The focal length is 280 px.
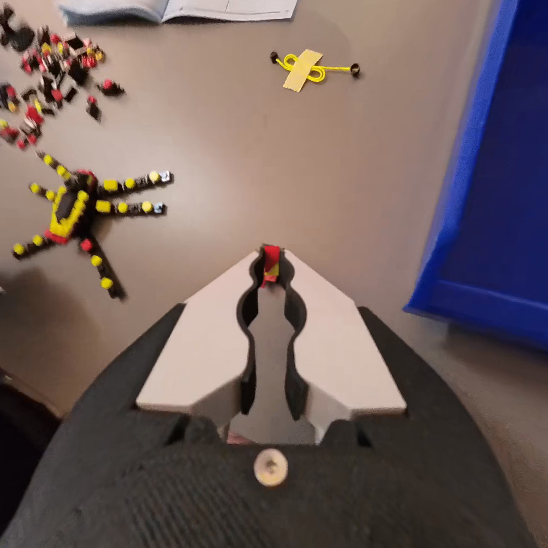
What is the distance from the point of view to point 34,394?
0.784ft

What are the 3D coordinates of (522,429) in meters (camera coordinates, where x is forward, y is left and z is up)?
(0.142, -0.128, -0.080)

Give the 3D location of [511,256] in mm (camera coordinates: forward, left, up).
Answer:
(156, -134, 9)

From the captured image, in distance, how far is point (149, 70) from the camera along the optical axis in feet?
0.852

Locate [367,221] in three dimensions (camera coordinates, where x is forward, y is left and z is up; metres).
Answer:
(0.183, -0.061, 0.034)

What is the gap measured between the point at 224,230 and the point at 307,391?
0.160 m

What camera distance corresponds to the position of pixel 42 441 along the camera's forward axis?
0.226m

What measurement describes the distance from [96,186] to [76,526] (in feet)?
0.858

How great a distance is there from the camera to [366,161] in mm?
190

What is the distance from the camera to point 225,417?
2.83 inches

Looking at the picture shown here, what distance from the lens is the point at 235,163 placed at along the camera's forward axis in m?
0.218

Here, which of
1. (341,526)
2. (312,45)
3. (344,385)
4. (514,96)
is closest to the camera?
(341,526)

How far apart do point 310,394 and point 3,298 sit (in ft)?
1.070

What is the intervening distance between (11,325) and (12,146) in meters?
0.191

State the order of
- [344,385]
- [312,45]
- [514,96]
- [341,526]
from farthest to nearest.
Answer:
[312,45] → [514,96] → [344,385] → [341,526]

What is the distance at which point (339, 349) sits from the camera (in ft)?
0.255

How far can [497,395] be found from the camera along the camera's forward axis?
0.148 meters

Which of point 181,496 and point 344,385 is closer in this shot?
point 181,496

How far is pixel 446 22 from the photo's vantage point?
19.2 cm

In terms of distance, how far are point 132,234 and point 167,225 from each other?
34mm

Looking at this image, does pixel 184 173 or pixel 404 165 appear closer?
pixel 404 165

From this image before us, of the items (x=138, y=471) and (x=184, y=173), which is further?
(x=184, y=173)

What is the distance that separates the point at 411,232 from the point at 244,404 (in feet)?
0.490
